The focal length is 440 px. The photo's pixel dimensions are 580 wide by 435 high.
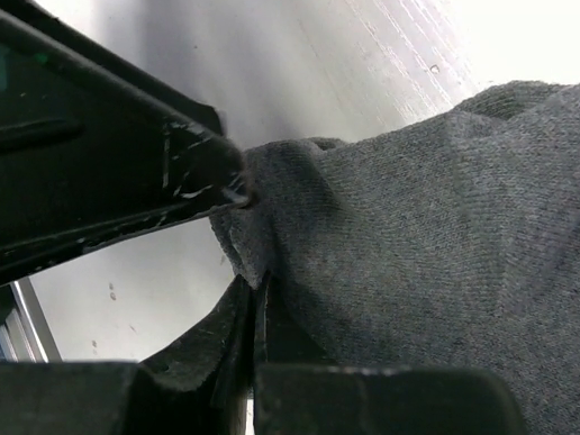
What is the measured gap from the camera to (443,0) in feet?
0.365

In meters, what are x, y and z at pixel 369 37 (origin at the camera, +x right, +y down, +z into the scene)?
(0.022, -0.049, 0.124)

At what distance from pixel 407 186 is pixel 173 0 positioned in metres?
0.117

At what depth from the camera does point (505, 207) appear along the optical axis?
0.102 m

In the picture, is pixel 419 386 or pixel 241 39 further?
pixel 241 39

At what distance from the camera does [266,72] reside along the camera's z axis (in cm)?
14.5

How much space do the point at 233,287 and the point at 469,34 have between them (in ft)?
0.297

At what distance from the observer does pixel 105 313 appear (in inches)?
8.89

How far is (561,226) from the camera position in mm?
96

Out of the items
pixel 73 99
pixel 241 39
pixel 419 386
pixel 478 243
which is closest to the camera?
pixel 419 386

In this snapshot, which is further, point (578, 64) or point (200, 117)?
point (200, 117)

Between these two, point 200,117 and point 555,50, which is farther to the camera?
point 200,117

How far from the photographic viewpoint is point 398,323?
0.122 metres

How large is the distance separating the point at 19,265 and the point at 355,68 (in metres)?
0.098

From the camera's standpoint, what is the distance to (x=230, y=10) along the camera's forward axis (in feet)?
0.497

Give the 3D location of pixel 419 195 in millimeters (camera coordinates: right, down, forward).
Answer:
(33, -6, 115)

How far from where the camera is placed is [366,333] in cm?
12.8

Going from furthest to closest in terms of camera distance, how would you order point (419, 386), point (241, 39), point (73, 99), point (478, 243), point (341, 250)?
point (241, 39) > point (341, 250) > point (478, 243) > point (73, 99) > point (419, 386)

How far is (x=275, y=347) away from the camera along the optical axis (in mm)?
84

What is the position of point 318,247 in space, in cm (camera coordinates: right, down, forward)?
(0.9, 0.9, 13.4)

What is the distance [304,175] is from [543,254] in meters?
0.066

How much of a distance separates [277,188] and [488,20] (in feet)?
0.232

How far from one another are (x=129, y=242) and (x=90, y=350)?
82 millimetres
